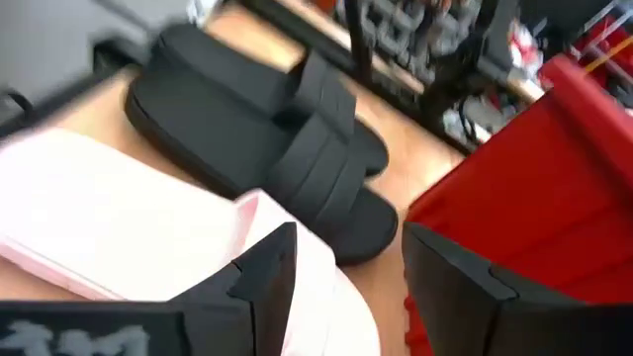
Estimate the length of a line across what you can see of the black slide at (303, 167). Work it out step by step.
Real span ≈ 25.4 cm
Opposite edges: (141, 73), (397, 222)
Span in the image = √((397 − 141)² + (222 − 73)²) = 296 px
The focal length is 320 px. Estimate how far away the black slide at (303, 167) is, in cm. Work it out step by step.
Distance = focal length × real span ÷ span in the image = 320 × 25.4 ÷ 296 = 27.5 cm
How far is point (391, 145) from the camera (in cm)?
44.2
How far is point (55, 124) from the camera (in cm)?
21.1
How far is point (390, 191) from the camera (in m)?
0.376
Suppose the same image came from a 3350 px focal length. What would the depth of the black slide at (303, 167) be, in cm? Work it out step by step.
Distance = focal length × real span ÷ span in the image = 3350 × 25.4 ÷ 296 = 287.5 cm
